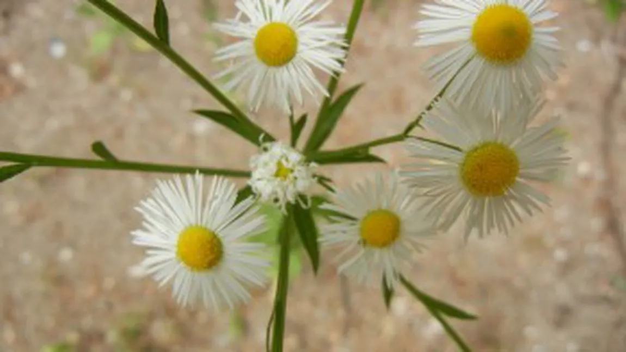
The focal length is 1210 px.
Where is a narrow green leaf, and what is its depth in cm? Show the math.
Pixel: (437, 303)
Edge pixels: (400, 280), (474, 319)
Apparent size = sqrt((474 - 400)**2 + (319 - 280)**2) = 84 px
Actual size ~ 1.1 cm
Distance from the camera = focal length * actual size / apparent size = 1210 * 1.1 / 84 = 15.8 cm
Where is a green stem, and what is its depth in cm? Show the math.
Pixel: (362, 146)
Edge pixels: (310, 157), (404, 137)
Apparent size = sqrt((404 - 310)**2 + (157 - 137)**2) = 96 px
Actual size ~ 1.1 cm
Distance from the camera = focal length * actual size / apparent size = 1210 * 1.1 / 96 = 13.9 cm
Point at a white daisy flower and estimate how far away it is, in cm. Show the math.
Pixel: (485, 166)
Edge pixels: (407, 180), (564, 150)
Apparent size = sqrt((564 - 407)**2 + (180 - 150)**2) = 160 px
Actual size ~ 1.8 cm
Distance from the camera = focal length * actual size / apparent size = 1210 * 1.8 / 160 = 13.6 cm
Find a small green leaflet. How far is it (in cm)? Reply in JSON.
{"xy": [307, 234], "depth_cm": 14.4}
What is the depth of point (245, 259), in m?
0.137
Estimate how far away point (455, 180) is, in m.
0.135
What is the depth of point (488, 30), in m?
0.130
